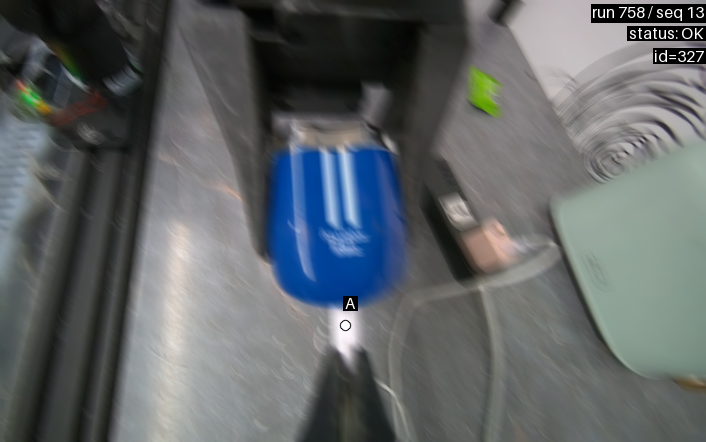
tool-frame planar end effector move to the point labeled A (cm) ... left: 0.1, up: 1.5
